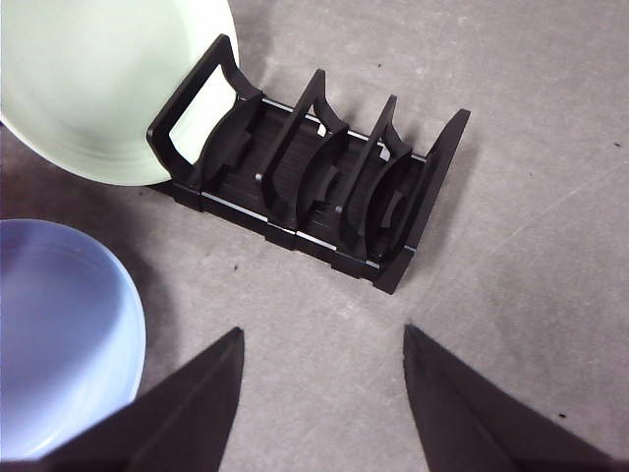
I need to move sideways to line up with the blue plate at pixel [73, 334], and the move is 17.2 cm to the left.
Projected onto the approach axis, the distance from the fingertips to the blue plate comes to 15.7 cm.
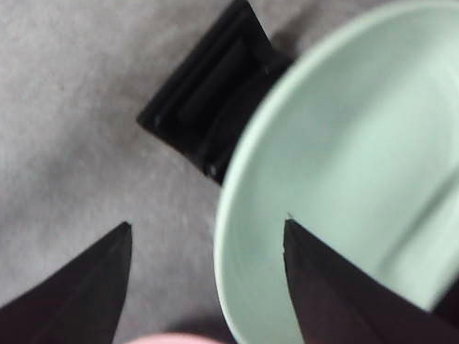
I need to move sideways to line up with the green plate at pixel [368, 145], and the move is 8.9 cm to the right.
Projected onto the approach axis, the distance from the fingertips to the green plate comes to 11.0 cm.
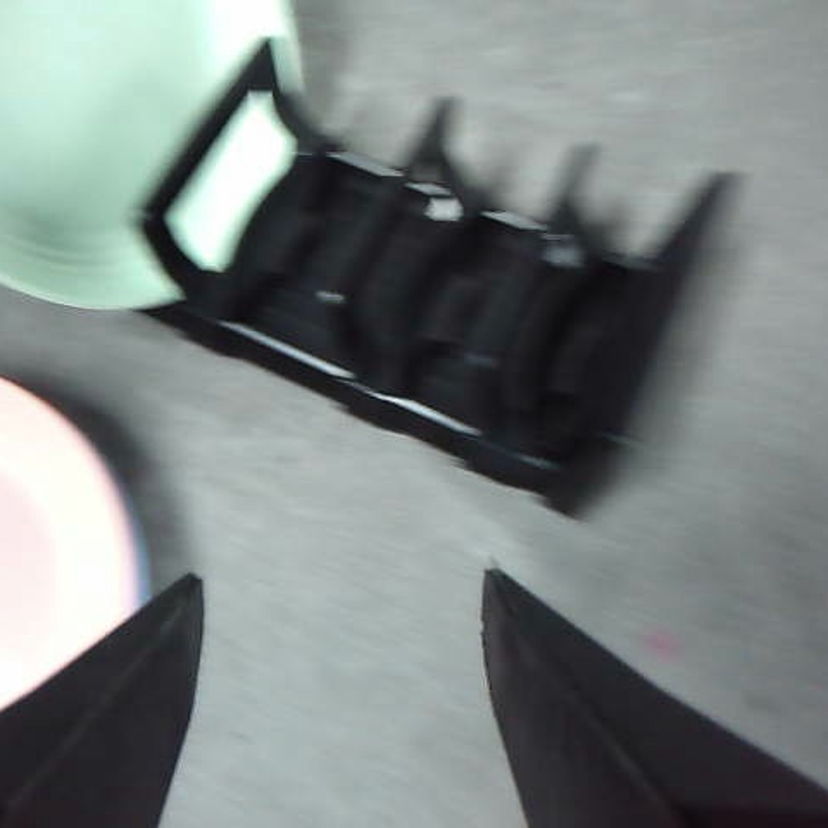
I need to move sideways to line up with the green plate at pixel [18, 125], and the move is 12.6 cm to the left.
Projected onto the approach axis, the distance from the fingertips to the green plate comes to 22.0 cm.
